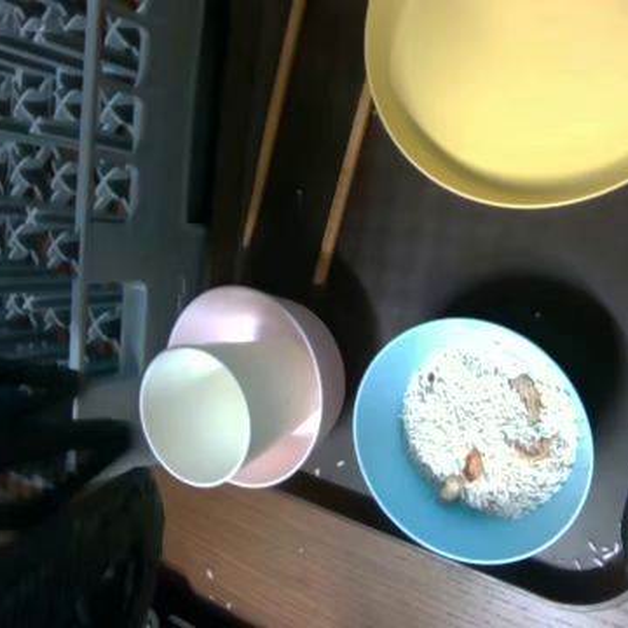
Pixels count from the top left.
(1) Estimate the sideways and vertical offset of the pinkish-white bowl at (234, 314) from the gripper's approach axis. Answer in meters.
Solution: To center the pinkish-white bowl at (234, 314) on the tool axis, the gripper moves 0.091 meters left and 0.070 meters down.
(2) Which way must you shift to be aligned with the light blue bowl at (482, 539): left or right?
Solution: To bring the tool in line with the light blue bowl at (482, 539), nudge it right.
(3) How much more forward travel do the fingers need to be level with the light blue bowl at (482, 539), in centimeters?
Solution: The light blue bowl at (482, 539) lies ahead of the gripper tips, along the gripper axis, by 14.0 centimeters.
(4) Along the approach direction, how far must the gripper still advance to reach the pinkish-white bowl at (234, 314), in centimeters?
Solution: The along-axis distance from the fingertips to the pinkish-white bowl at (234, 314) works out to 23.1 centimeters.
